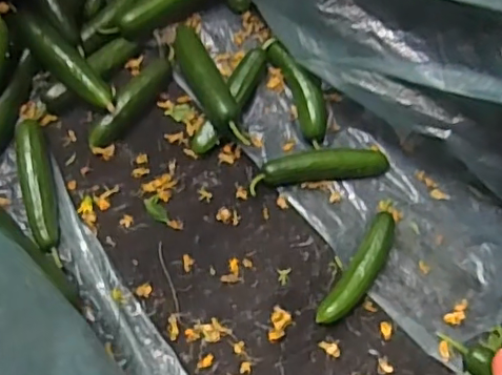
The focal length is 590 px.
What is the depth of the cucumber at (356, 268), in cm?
67.5
